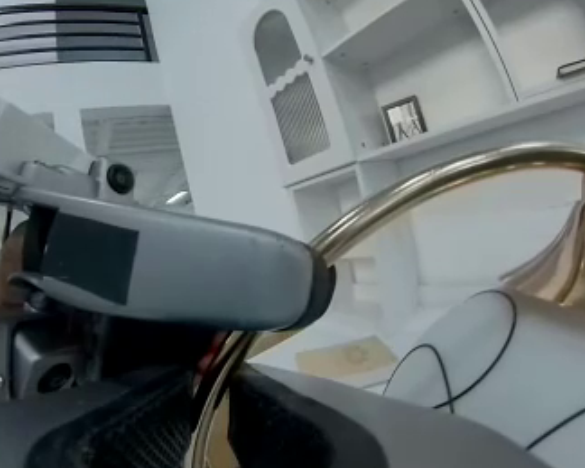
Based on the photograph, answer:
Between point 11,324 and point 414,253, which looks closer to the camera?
point 11,324

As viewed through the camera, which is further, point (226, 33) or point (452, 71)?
point (226, 33)

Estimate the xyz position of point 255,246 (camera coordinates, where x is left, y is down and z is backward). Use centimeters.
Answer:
(0.9, 0.3, -6.4)

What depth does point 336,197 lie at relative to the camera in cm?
110.1

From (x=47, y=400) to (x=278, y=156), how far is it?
0.947 metres

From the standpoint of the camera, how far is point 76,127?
4.994ft

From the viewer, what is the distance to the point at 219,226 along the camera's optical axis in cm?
6.3

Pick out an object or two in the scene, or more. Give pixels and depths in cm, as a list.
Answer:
- arched gold stem [454, 179]: 8.8 cm

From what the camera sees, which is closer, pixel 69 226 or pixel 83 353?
pixel 69 226

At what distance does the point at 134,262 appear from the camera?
0.059m

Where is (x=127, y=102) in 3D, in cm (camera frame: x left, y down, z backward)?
(130.8, -111.1, -182.4)

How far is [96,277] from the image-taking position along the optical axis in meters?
0.059

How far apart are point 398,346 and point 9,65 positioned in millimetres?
3171

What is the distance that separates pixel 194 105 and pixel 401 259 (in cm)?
171.7

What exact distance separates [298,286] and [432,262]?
0.975 metres

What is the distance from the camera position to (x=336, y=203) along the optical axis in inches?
43.18

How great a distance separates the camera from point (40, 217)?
2.81 inches

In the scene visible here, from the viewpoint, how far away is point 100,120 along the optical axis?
1.811 metres
